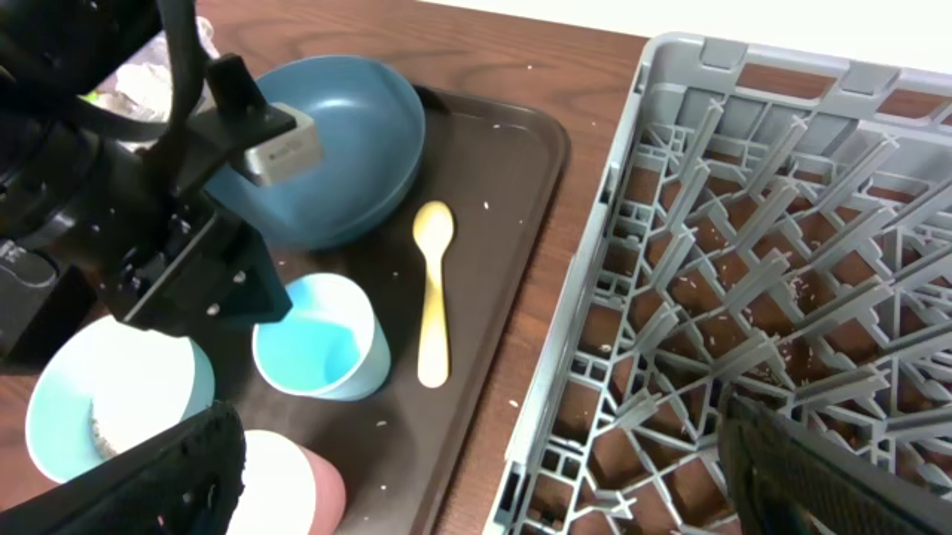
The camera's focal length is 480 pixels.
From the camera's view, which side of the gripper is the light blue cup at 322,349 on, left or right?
Left
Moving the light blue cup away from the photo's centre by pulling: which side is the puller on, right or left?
Left
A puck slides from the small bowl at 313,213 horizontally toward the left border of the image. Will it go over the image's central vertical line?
No
